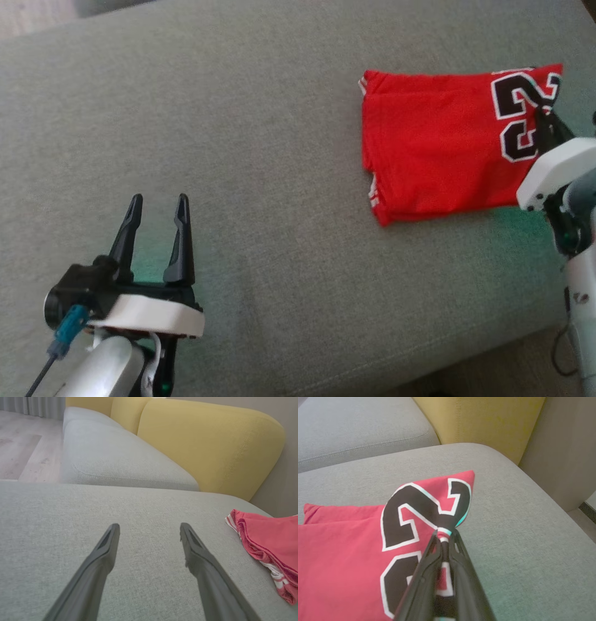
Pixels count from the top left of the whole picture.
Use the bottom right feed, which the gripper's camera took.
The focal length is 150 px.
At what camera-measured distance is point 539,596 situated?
6.11 inches

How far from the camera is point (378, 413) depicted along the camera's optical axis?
53.8 centimetres

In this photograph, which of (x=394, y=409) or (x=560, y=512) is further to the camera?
(x=394, y=409)

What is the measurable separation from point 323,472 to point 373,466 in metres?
0.101

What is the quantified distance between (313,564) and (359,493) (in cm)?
12.8

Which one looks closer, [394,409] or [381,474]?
[381,474]

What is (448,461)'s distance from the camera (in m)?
0.321

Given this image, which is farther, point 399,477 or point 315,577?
point 399,477

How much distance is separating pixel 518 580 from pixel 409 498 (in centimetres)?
15.0

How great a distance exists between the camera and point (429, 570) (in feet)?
0.224

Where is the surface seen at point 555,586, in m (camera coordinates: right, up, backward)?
(0.121, -0.085, -0.162)

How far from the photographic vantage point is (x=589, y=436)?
0.391m

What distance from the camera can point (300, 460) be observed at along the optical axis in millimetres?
409

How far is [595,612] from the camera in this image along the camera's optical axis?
0.142 meters

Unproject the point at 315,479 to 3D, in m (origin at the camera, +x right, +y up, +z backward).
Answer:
(-0.245, 0.055, -0.278)

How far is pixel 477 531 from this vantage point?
205mm

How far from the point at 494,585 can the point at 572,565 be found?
0.331 feet
